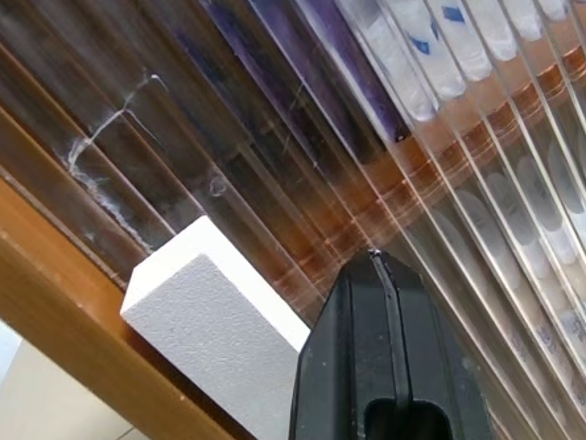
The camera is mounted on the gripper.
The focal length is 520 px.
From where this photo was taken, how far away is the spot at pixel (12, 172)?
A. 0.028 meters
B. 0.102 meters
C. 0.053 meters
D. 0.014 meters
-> B
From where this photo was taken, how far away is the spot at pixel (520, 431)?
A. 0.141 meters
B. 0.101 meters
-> A
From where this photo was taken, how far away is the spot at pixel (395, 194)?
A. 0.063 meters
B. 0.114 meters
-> B
